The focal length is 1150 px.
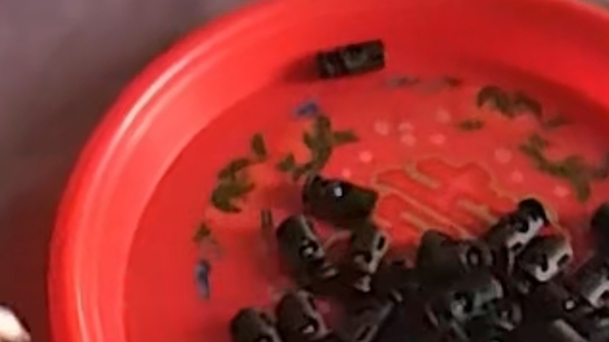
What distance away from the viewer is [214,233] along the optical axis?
1.375 ft

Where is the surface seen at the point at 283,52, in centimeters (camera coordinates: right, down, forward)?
(-0.9, -4.8, 46.1)

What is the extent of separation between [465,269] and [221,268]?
0.280 feet

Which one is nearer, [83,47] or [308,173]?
[308,173]

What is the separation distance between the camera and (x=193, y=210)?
42.3 centimetres

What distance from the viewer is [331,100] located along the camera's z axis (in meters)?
0.458

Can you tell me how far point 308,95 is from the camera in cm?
45.9

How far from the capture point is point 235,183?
43.2 centimetres

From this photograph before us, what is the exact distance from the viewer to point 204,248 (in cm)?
41.5

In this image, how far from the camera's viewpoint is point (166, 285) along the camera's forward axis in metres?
0.401

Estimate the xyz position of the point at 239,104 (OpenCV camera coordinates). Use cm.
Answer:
(-2.6, -2.6, 45.0)

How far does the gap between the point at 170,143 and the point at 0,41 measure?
98 mm

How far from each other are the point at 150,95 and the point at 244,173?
0.151 feet

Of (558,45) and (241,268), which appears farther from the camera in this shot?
(558,45)

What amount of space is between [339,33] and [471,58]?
0.054m

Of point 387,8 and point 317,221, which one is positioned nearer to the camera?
point 317,221

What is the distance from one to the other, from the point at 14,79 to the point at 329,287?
16.2 centimetres

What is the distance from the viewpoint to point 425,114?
0.455m

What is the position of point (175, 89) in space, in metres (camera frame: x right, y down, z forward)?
(-0.048, -0.031, 0.430)

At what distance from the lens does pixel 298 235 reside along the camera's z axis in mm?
413

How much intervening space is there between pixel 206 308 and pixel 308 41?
0.125 metres
